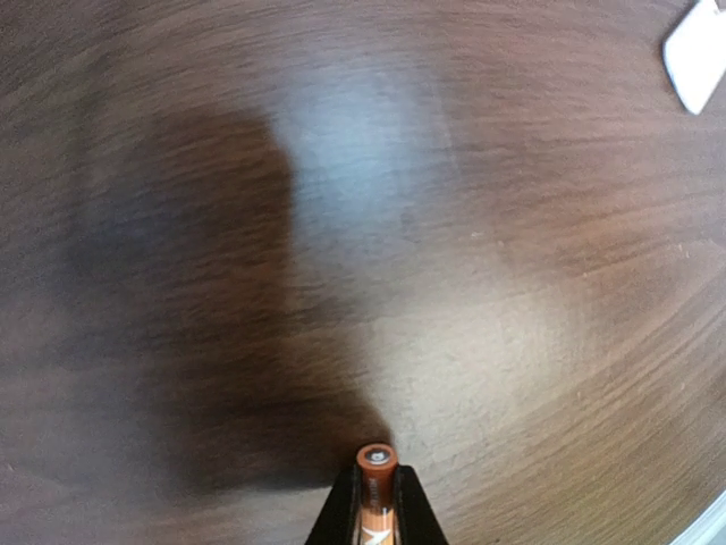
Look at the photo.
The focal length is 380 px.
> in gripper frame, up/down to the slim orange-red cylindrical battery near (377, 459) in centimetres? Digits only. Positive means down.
-0.8
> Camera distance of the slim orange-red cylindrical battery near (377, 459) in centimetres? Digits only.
9.1
